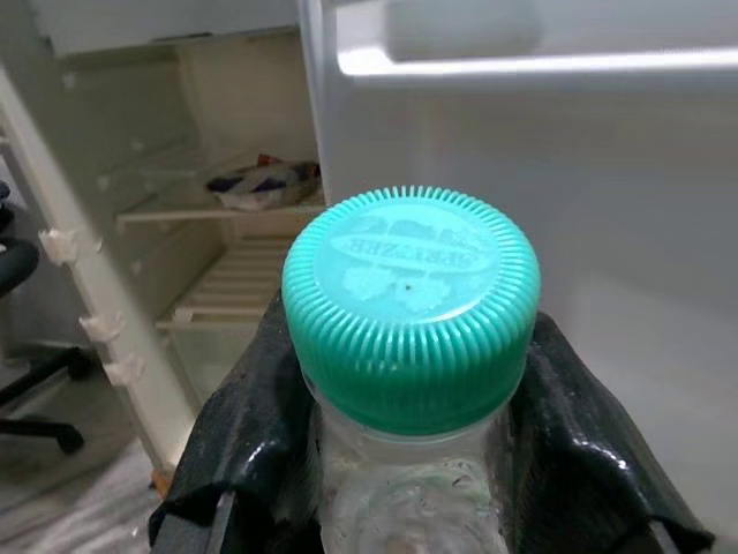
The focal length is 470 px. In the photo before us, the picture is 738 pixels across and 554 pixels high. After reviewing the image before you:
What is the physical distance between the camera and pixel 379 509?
3.00 inches

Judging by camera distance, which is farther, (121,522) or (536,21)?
(121,522)

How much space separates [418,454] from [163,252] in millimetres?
780

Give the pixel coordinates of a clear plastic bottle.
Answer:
[406,486]

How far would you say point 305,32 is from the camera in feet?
0.938

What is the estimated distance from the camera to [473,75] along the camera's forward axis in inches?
8.48

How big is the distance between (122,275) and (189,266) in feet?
0.527

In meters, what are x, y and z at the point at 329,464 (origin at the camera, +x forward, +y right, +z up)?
(0.073, -0.006, -0.030)

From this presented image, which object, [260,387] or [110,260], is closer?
[260,387]

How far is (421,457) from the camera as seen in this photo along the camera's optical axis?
68mm

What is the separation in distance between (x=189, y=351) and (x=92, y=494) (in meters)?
0.541

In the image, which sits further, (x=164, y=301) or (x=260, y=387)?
(x=164, y=301)

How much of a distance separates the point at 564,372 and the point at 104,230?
69.9 cm

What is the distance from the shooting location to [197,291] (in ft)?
2.532

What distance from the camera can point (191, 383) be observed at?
2.616ft

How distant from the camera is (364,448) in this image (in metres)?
0.068

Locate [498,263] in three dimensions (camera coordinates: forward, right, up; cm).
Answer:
(6.2, 1.7, 0.1)

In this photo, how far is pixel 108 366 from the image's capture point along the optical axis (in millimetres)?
674
